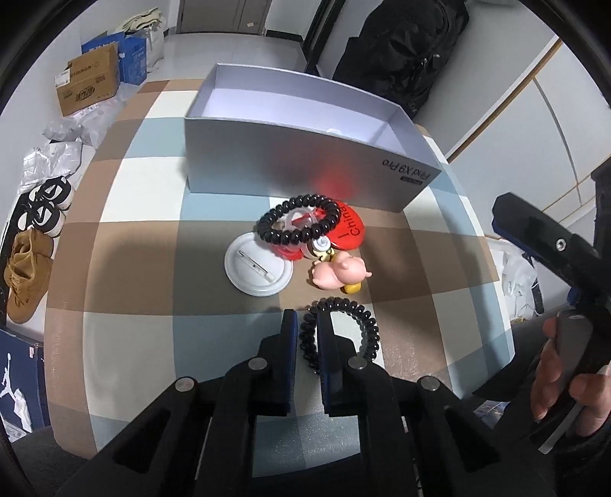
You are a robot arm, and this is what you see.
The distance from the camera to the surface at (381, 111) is 19.5 centimeters.
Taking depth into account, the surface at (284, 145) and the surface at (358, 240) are 8.6 centimeters apart.
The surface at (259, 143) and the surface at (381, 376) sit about 12.9 centimeters from each other.
